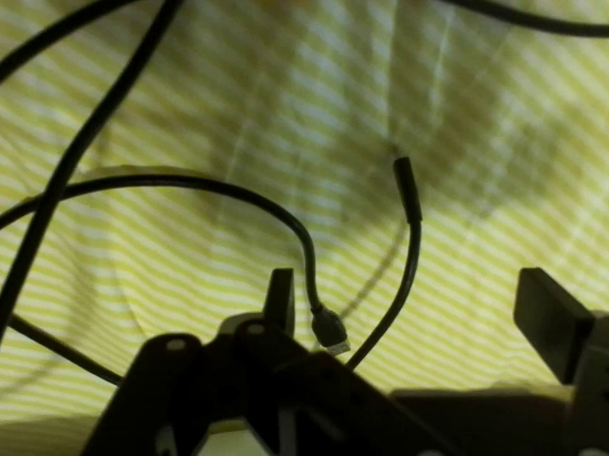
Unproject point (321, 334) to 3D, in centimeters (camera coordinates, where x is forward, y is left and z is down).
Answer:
(24.3, -0.9, 5.6)

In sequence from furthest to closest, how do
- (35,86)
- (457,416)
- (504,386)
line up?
(504,386) → (35,86) → (457,416)

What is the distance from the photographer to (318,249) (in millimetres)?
218

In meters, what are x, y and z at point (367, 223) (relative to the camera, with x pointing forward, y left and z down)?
(0.212, -0.029, -0.002)

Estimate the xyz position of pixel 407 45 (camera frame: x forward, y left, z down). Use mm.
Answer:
(170, -38, -67)

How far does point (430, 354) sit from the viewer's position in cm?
26.4

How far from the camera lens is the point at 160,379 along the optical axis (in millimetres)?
98

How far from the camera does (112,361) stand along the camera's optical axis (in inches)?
9.81

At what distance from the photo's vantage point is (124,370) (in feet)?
0.832

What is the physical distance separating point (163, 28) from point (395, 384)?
22.5 centimetres

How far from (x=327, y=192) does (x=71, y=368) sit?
16.6 cm

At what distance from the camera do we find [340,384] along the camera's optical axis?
0.293 ft

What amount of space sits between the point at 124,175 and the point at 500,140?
6.12 inches

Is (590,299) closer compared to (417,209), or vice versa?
(417,209)

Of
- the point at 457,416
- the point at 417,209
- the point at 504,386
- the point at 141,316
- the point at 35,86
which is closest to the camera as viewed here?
the point at 457,416

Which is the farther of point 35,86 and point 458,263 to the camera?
point 458,263

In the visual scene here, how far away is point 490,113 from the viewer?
186mm

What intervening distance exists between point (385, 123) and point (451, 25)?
4.2 cm

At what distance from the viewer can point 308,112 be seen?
18.2 cm

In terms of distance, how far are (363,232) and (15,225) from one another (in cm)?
14.9

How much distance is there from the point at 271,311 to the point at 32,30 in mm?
126

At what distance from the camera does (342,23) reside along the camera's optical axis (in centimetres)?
16.5

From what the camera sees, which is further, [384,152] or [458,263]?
[458,263]
